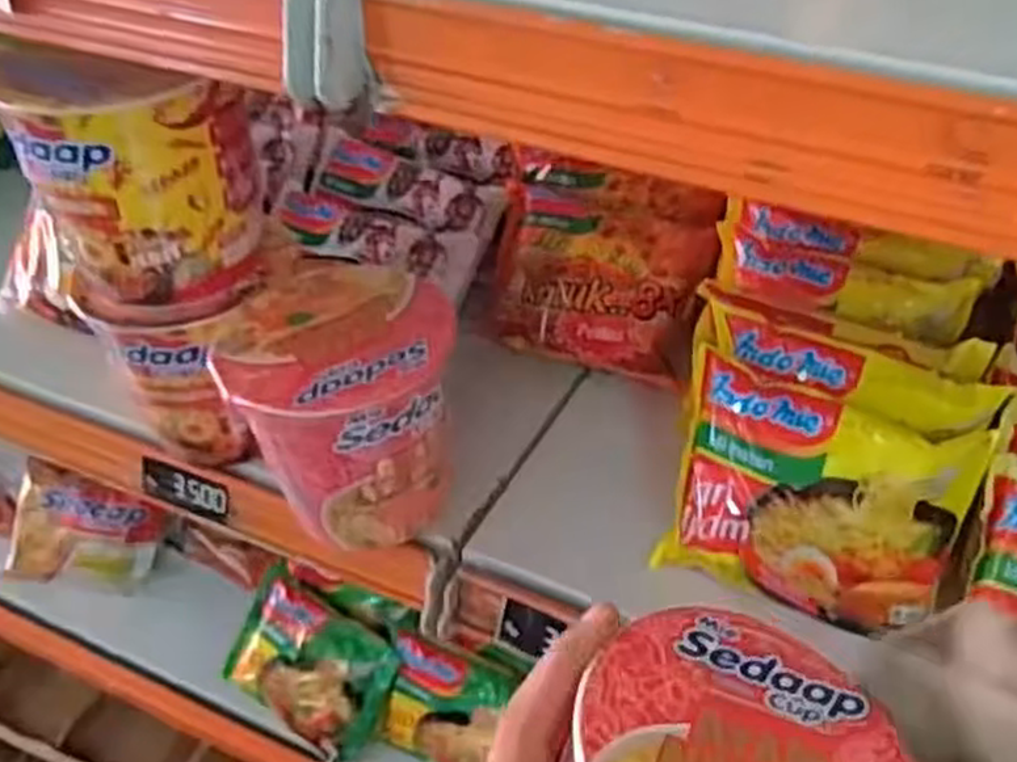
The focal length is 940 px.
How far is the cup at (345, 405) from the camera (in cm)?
47.0
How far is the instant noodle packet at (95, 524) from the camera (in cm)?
90.2
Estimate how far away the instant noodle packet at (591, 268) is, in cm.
57.6
